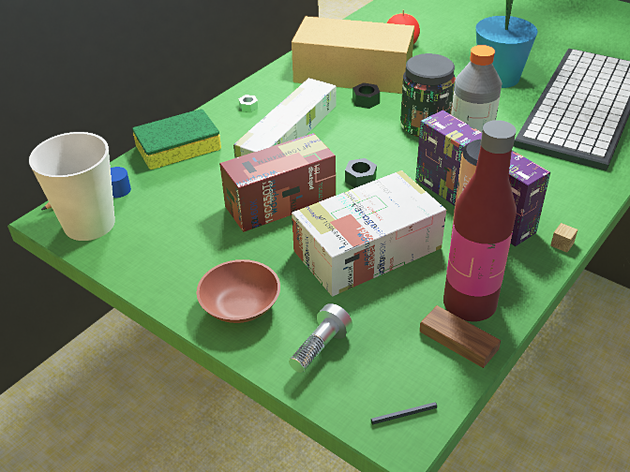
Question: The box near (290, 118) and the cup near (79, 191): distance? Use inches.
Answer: 12.9 inches

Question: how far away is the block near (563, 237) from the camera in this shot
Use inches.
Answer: 35.0 inches

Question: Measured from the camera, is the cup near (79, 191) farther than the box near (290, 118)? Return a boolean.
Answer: false

